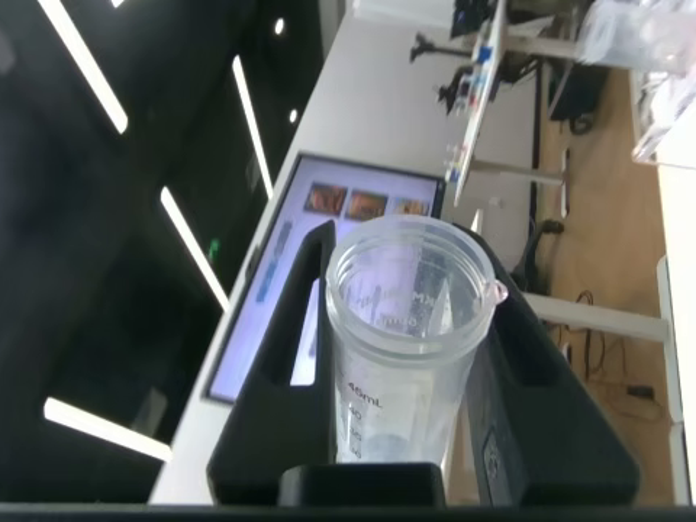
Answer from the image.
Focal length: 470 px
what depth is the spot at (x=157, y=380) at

4.935 metres

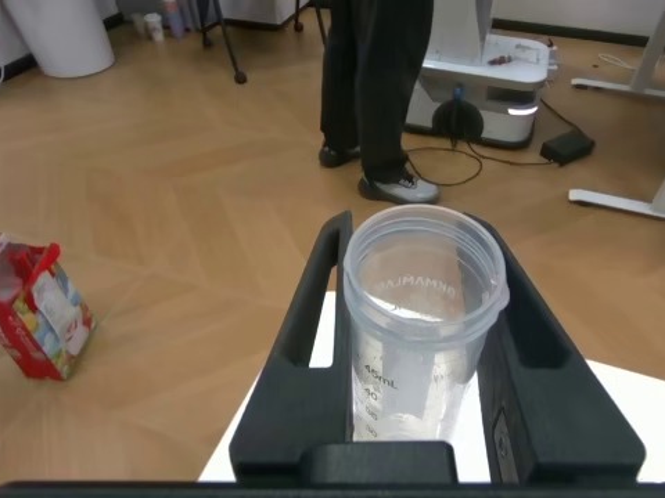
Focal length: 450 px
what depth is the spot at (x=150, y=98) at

2.152 metres

